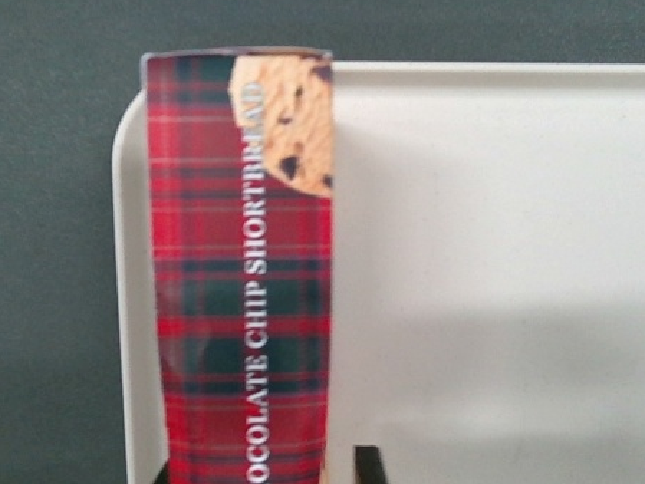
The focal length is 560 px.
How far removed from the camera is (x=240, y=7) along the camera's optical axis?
0.20m

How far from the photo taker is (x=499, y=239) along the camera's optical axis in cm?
20.7

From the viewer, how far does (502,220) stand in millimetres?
207

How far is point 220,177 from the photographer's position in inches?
4.34

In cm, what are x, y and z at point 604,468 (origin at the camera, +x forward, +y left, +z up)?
(21.2, -11.0, -8.9)

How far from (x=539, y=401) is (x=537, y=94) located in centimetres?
11.4

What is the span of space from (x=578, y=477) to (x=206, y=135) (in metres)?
0.20

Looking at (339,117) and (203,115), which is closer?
(203,115)

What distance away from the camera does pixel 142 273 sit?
0.652ft

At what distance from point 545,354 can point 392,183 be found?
0.09 metres

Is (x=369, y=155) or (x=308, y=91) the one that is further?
(x=369, y=155)

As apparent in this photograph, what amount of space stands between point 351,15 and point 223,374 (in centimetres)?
14.3

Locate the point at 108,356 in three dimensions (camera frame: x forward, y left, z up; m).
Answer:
(0.202, 0.080, -0.043)

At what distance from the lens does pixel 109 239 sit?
0.660 ft

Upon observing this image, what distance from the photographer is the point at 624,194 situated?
20.9 centimetres

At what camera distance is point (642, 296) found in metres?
0.21

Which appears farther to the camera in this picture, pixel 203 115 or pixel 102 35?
pixel 102 35

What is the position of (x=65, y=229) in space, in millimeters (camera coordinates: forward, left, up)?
(200, 93, 5)

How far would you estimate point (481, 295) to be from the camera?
20.7cm

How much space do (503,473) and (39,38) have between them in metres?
0.23

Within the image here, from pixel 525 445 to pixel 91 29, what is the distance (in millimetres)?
221
